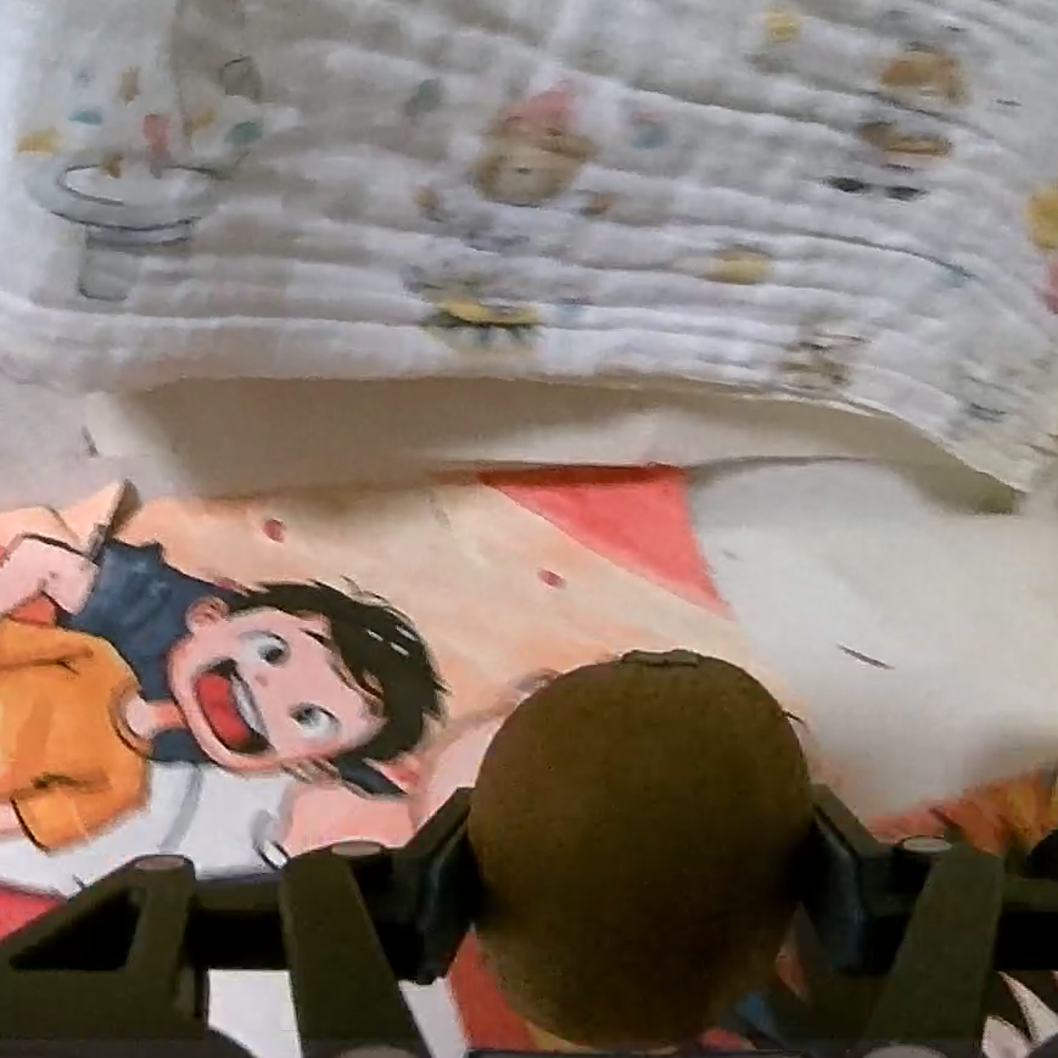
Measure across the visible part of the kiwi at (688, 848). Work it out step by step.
Physical size ≈ 4.7 cm
Opposite edges: (479, 866), (805, 838)
Apparent size = sqrt((805 - 479)^2 + (866 - 838)^2) = 327 px
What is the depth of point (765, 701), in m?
0.135
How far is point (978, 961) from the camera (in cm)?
7.5
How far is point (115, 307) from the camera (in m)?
0.151
